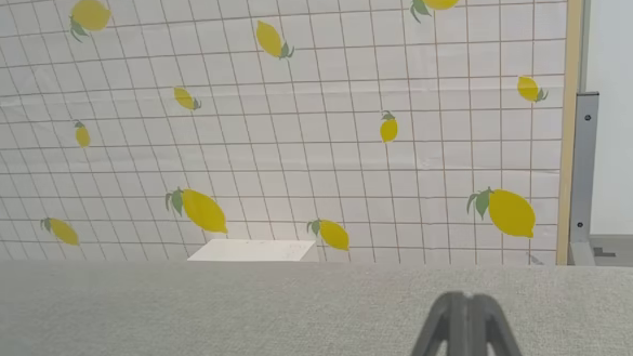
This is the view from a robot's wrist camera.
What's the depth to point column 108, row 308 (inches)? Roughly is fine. 18 inches.
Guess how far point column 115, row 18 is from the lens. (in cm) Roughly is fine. 103 centimeters.
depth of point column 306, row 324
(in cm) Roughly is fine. 37 centimeters.
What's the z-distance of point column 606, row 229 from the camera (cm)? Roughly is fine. 98 centimeters.
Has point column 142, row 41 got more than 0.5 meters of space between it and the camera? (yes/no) Yes.
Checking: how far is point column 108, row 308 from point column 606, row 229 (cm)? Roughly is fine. 91 centimeters.
